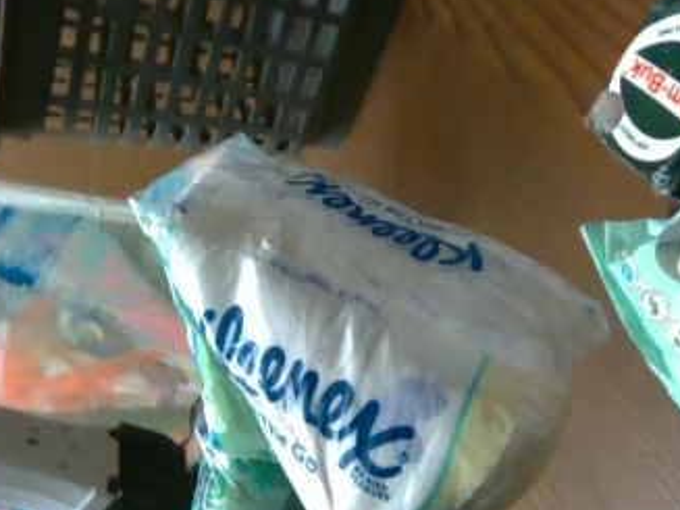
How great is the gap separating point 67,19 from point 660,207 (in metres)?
0.387

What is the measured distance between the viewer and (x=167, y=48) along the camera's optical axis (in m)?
0.496

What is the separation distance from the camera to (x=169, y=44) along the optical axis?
0.493 meters

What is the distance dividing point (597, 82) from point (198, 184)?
0.271m

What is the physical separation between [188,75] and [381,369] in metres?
0.479

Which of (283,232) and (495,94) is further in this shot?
(495,94)

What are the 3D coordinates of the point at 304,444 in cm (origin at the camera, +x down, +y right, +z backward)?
(2.1, -0.4, -7.5)

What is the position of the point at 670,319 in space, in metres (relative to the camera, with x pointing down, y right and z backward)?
(0.022, 0.113, -0.226)

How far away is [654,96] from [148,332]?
40.95 inches

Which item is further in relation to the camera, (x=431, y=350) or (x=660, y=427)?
(x=660, y=427)

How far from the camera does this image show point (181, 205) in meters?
0.098

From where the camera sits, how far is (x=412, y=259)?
0.086 metres

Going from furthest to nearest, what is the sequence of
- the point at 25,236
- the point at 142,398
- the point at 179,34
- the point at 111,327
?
the point at 142,398 → the point at 111,327 → the point at 25,236 → the point at 179,34

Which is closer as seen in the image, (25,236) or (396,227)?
(396,227)

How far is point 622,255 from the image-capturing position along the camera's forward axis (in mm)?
247

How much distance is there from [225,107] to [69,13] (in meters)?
0.127

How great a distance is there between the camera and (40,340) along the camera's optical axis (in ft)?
3.686

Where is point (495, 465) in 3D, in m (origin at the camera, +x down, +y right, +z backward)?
(0.021, 0.016, -0.067)

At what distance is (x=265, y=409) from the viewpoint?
0.262ft

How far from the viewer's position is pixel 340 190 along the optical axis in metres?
0.098

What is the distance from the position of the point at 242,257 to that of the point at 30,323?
44.48 inches

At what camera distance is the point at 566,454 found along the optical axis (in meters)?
0.302

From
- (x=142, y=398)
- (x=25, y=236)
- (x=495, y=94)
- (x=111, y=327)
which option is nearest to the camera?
(x=495, y=94)
